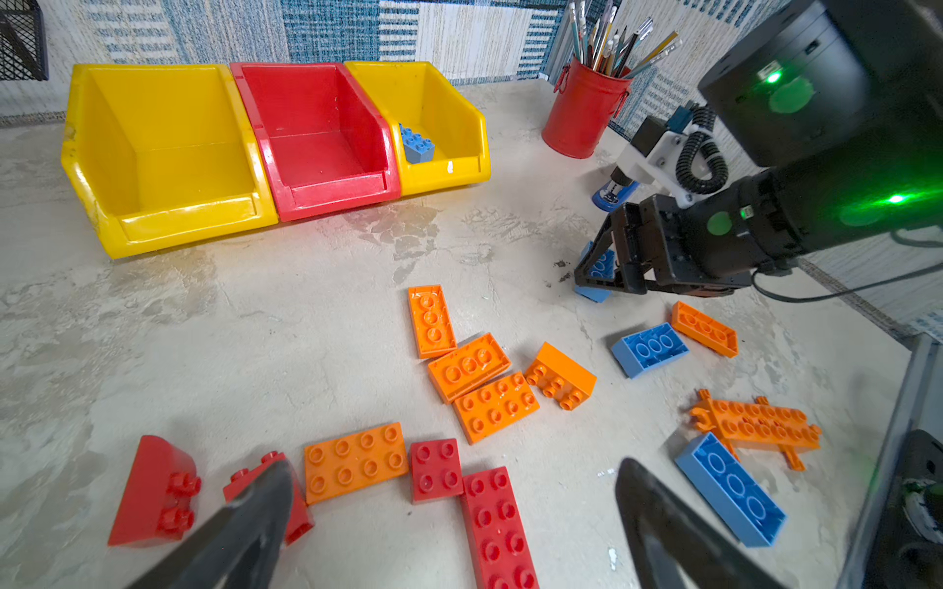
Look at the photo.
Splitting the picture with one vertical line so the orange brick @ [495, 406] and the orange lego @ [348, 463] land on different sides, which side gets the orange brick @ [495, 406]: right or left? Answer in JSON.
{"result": "right"}
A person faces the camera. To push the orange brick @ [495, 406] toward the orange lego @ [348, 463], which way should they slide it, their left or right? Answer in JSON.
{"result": "right"}
